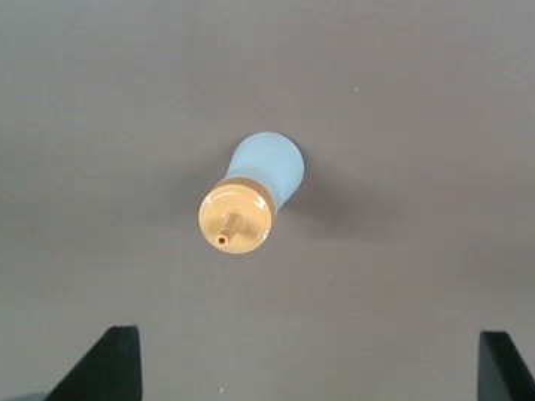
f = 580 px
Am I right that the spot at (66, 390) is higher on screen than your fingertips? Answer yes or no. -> no
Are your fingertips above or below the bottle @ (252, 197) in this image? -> below
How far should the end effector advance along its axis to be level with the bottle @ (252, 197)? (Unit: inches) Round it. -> approx. 10 in
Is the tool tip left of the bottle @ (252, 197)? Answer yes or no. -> no
